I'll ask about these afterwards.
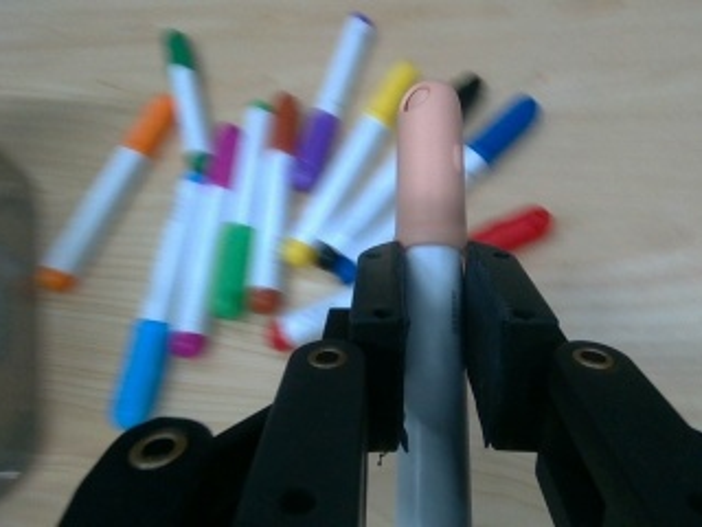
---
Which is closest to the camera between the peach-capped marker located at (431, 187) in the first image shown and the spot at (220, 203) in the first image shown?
the peach-capped marker located at (431, 187) in the first image shown

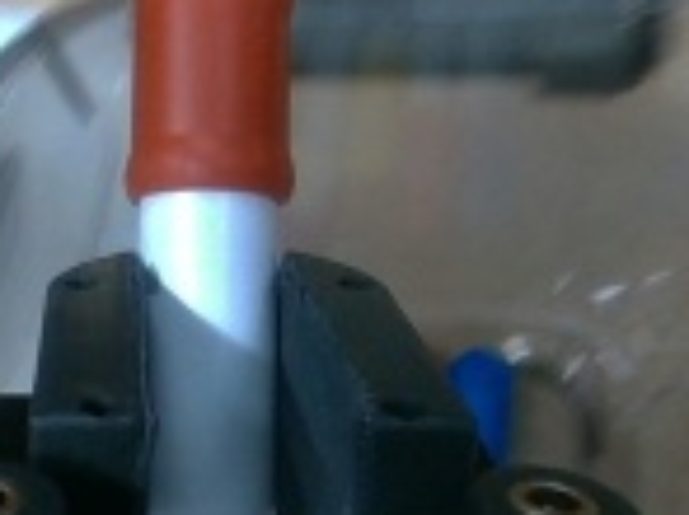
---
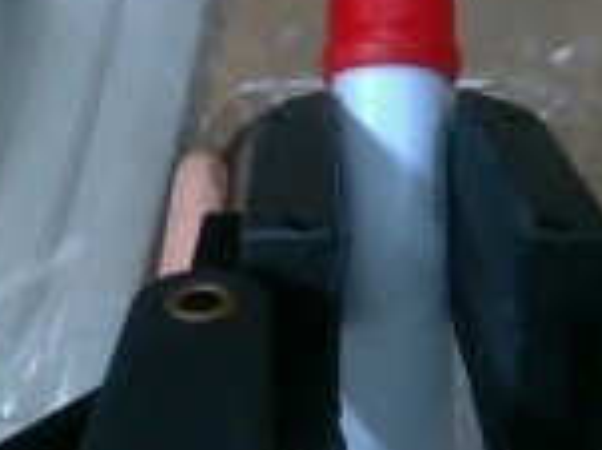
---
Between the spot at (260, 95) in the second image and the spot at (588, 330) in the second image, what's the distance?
21.1 cm

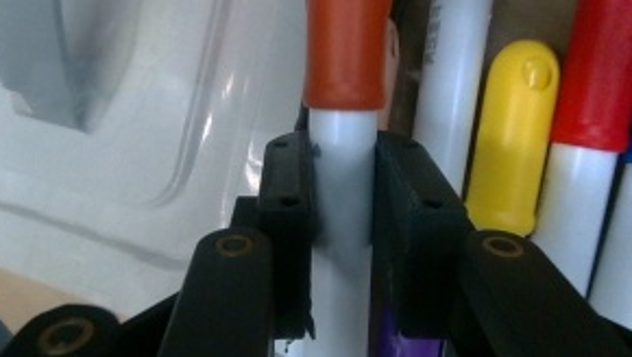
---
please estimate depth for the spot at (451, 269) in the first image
9.9 cm

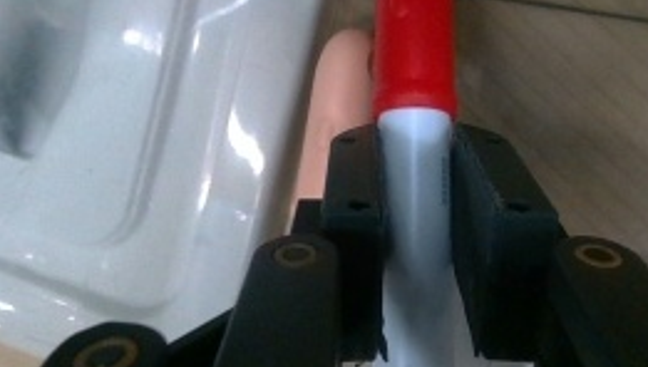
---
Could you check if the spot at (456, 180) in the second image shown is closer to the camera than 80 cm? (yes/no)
yes

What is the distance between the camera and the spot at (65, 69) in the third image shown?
30.0 cm

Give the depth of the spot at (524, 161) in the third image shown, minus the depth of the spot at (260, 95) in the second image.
-2.3 cm

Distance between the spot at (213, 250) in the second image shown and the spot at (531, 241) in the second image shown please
22.2 cm

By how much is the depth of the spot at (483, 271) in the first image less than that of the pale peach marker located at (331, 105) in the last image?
2.8 cm

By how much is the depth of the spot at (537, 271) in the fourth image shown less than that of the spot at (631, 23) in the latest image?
5.4 cm

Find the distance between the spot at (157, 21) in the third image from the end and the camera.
29.9 cm

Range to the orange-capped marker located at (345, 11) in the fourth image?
8.7 cm

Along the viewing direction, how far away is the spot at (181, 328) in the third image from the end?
7.0 cm

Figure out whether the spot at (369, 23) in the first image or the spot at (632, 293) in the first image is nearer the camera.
the spot at (632, 293) in the first image

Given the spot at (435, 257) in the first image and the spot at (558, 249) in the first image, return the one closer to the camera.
the spot at (435, 257) in the first image

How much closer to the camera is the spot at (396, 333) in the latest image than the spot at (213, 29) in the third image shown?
20.6 cm

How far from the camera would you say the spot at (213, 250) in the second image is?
10.1 cm

